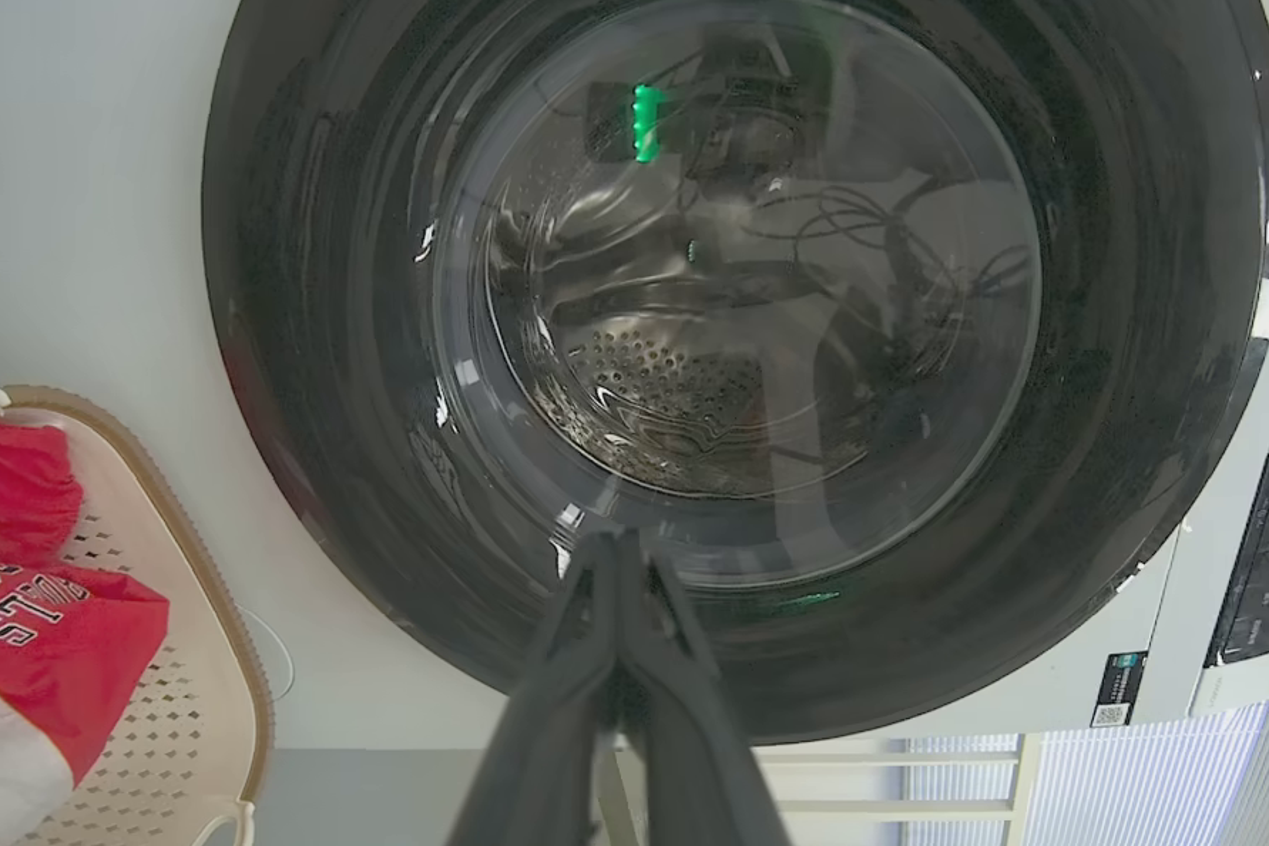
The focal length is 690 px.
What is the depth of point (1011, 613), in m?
0.344
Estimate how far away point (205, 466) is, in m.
0.400
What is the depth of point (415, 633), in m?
0.380
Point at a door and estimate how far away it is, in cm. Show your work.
Location: (299, 361)
Opposite edges: (220, 338), (1266, 338)
Apparent span = 1266 - 220 = 1046 px
True span ~ 44.9 cm
Depth = focal length * true span / apparent span = 690 * 44.9 / 1046 = 29.6 cm
